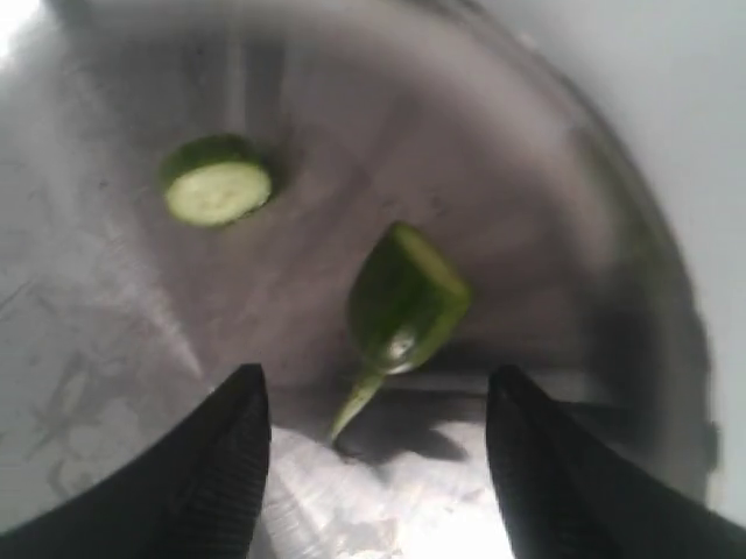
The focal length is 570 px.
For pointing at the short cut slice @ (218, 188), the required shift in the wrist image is up.
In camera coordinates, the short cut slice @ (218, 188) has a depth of six inches.
